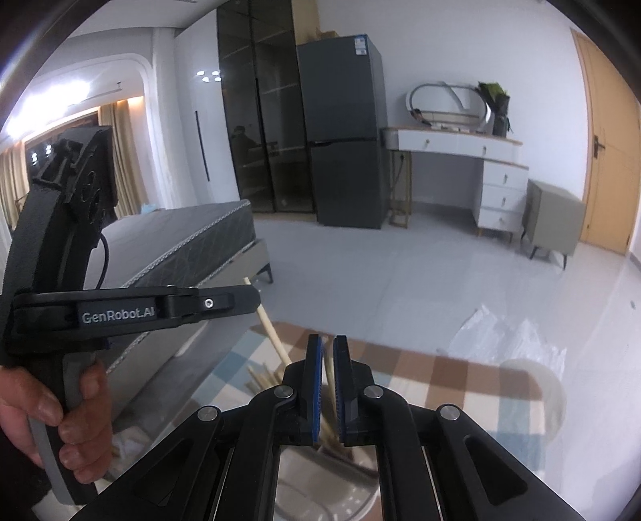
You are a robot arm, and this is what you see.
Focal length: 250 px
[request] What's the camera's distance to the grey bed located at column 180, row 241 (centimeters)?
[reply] 75 cm
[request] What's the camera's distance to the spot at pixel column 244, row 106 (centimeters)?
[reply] 158 cm
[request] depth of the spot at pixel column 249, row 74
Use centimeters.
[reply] 139 cm
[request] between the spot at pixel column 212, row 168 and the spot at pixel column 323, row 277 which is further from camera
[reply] the spot at pixel column 212, row 168
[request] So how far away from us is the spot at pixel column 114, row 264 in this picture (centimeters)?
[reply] 70 cm
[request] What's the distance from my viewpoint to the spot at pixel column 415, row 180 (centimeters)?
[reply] 188 cm
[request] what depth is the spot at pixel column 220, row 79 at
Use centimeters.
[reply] 148 cm
